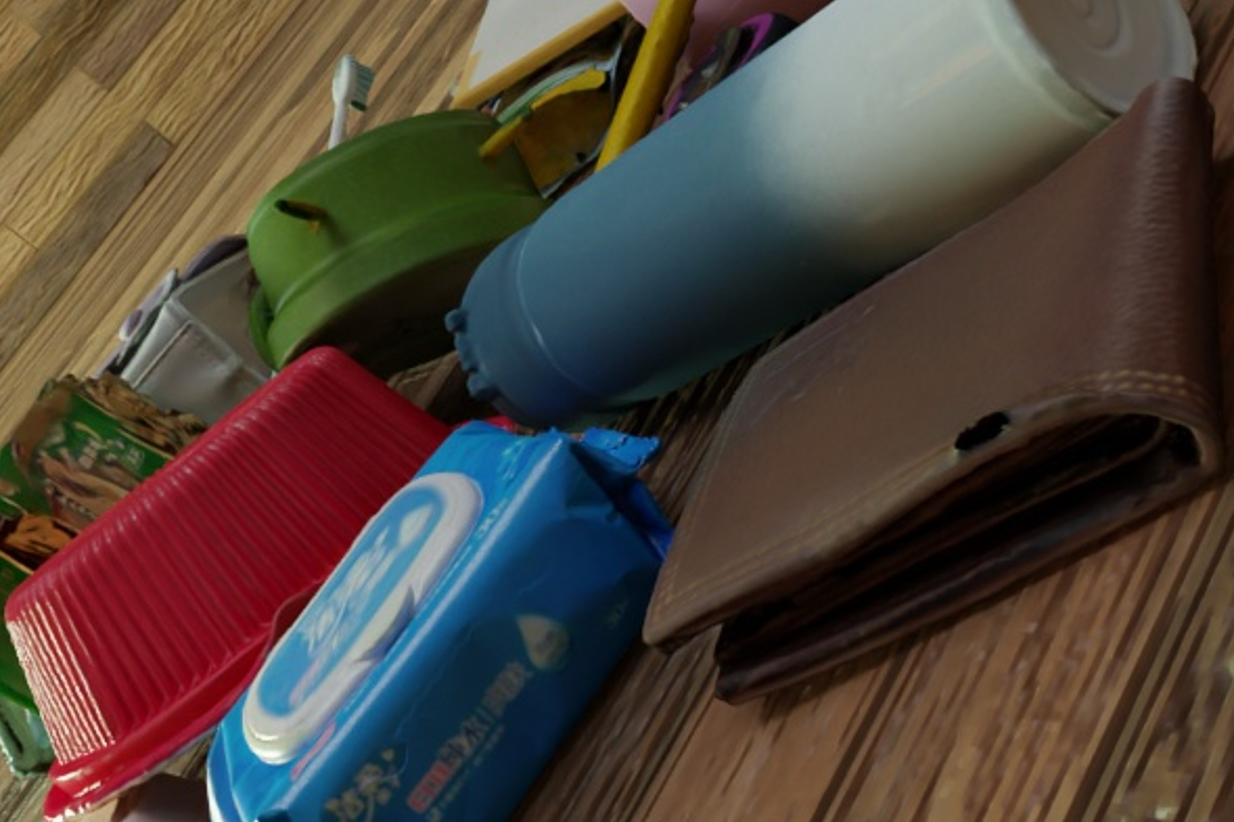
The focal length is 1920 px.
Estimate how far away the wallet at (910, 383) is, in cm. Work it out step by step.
Opposite edges: (645, 640), (1211, 248)
Real size ≈ 13.7 cm
Size in pixels = √((1211 - 645)² + (640 - 248)²) = 688 px
Depth = focal length × real size / size in pixels = 1920 × 13.7 / 688 = 38.2 cm
